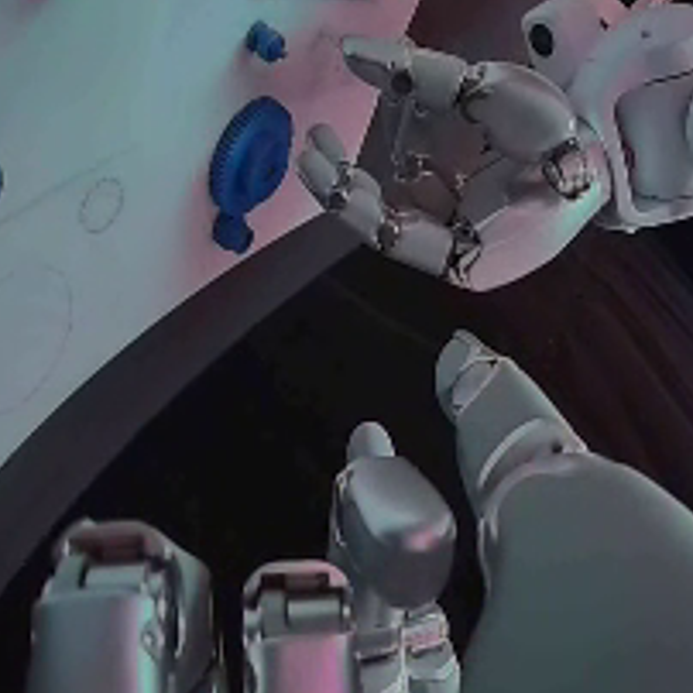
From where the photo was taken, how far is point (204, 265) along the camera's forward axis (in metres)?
0.33

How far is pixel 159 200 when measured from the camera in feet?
0.84

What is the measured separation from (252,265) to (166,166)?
170 millimetres

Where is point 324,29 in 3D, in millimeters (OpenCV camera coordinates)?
(-23, -160, 283)

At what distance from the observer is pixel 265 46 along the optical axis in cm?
23.6

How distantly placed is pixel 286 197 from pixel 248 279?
0.07m

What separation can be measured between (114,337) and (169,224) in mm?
61

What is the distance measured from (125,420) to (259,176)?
0.568 feet

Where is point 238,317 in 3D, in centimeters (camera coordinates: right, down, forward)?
(-10.0, -2.4, 44.0)

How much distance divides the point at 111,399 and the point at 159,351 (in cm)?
4.8

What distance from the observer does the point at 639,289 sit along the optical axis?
1735 millimetres

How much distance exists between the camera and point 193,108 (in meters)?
0.24

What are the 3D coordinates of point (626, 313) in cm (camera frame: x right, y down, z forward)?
(101.7, -14.8, 153.2)

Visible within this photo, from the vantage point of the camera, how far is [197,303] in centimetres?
36.9

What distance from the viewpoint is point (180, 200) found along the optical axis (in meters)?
0.27

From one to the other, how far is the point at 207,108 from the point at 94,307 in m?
0.10

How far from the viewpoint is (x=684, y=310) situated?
197.5 centimetres

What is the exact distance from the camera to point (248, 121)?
0.27m
